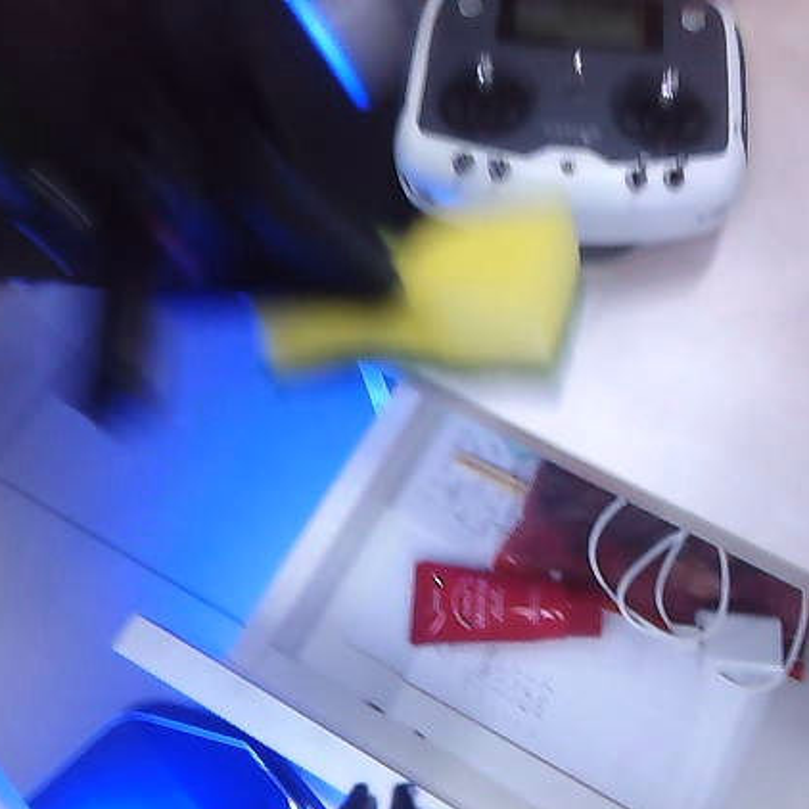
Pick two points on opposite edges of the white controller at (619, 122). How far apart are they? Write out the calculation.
True size ~ 17.1 cm
Edge pixels: (399, 122), (744, 122)
Size in the image = 744 - 399 = 345 px
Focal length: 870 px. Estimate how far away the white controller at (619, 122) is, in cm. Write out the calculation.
Depth = focal length * true size / size in the image = 870 * 17.1 / 345 = 43.1 cm
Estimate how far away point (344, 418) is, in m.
1.252
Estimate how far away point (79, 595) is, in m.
1.177
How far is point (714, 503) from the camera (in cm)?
42.1
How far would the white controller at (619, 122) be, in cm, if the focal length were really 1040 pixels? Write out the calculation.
Depth = focal length * true size / size in the image = 1040 * 17.1 / 345 = 51.5 cm
